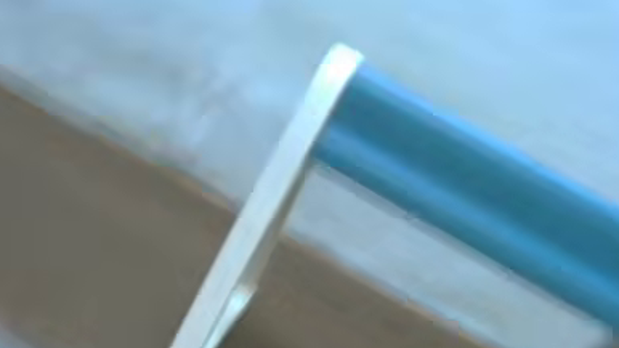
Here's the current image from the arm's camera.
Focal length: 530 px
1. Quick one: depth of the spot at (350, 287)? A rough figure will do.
63 cm
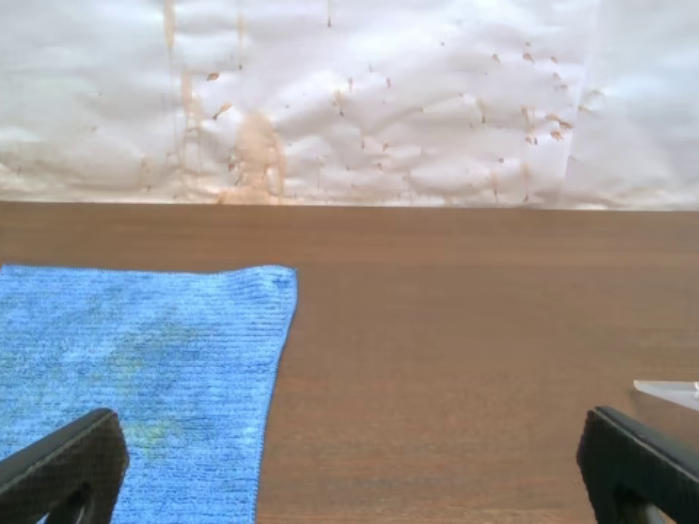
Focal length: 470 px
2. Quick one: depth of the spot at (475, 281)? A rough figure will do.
47 cm
